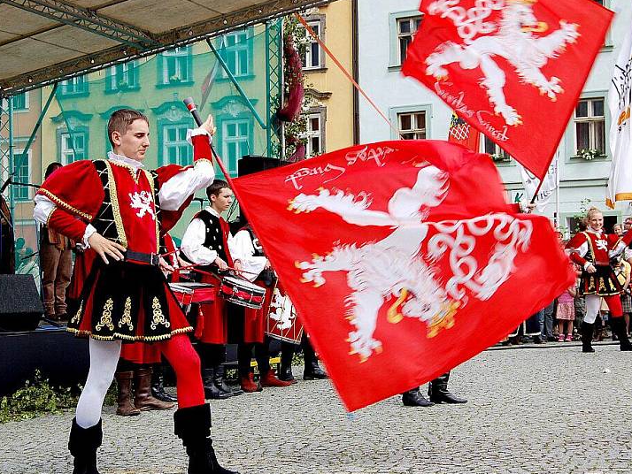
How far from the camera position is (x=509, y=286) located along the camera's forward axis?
4.72 m

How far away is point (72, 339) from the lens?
9.33 m

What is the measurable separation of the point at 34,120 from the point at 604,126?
19.8 meters

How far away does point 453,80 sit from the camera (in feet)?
17.0

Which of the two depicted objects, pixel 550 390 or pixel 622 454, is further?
pixel 550 390

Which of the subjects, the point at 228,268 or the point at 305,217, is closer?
the point at 305,217

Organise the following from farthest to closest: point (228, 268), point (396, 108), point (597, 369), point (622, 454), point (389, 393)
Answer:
point (396, 108)
point (597, 369)
point (228, 268)
point (622, 454)
point (389, 393)

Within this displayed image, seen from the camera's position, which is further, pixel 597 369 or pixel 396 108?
pixel 396 108

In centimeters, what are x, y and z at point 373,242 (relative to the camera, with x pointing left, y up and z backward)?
(-27, -3, -487)

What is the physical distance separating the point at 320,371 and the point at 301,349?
86.9 inches

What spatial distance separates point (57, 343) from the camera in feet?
30.1

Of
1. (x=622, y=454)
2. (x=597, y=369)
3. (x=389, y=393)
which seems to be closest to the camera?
(x=389, y=393)

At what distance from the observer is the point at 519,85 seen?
5.00 m

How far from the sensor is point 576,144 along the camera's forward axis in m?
30.5

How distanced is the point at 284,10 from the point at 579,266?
593 cm

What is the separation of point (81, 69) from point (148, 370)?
648 centimetres

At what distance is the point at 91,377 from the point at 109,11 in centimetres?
780

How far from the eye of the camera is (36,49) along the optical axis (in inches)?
524

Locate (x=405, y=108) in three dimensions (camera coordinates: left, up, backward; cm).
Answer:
(-280, 401, -3221)

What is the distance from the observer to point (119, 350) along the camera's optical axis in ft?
17.6

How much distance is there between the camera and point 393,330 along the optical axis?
4.70m

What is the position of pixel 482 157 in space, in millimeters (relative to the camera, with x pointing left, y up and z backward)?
(-815, 387, -5059)

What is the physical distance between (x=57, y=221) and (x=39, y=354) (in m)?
3.99
